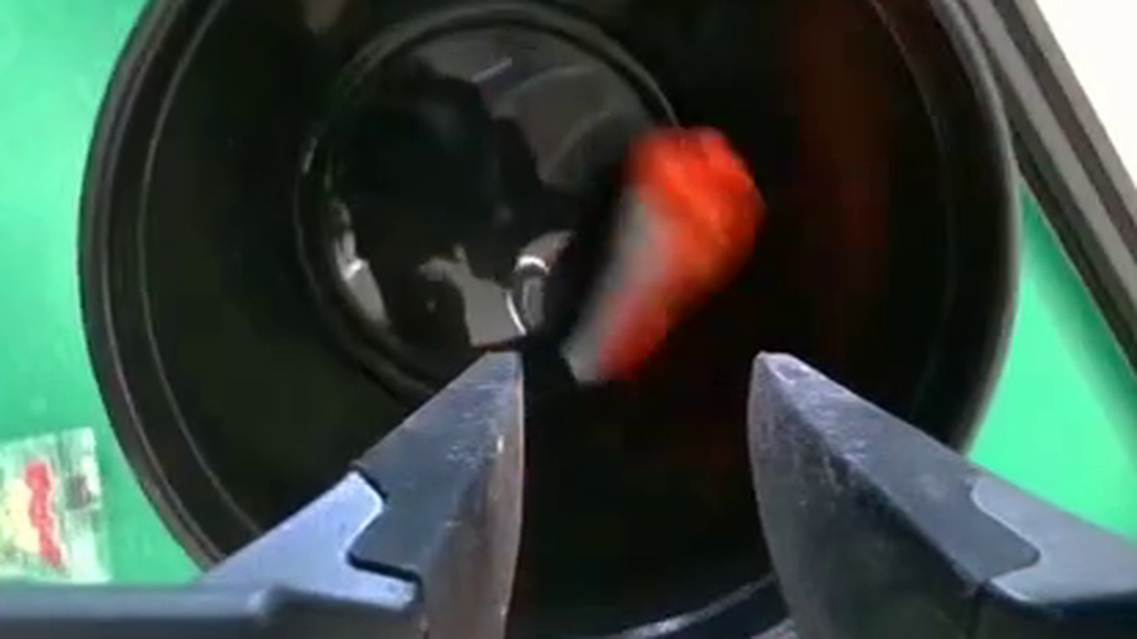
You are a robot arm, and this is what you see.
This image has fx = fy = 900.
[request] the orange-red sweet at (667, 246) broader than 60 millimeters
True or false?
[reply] False.
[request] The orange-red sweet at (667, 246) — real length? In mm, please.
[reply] That's around 67 millimeters.
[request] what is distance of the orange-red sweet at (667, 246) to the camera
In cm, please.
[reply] Roughly 22.5 centimeters.
